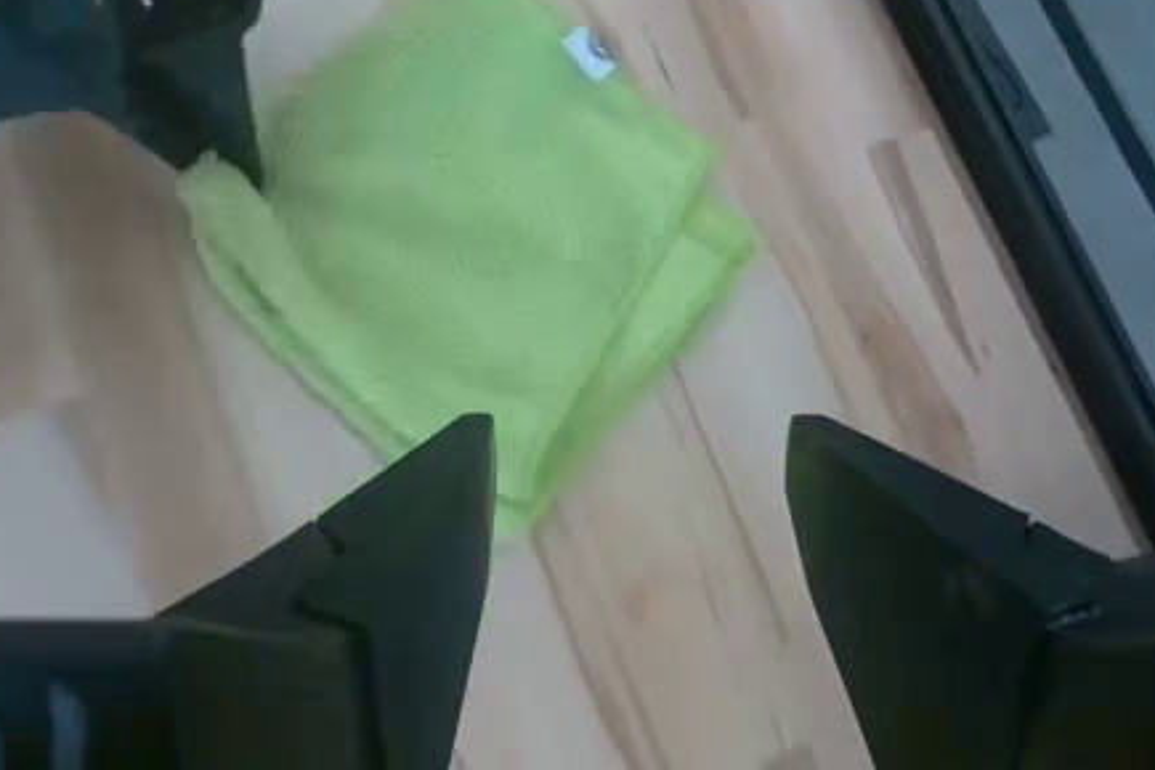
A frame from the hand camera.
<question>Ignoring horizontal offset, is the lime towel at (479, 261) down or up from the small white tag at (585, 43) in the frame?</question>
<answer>down</answer>
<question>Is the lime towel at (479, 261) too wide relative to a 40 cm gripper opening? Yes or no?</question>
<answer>no</answer>
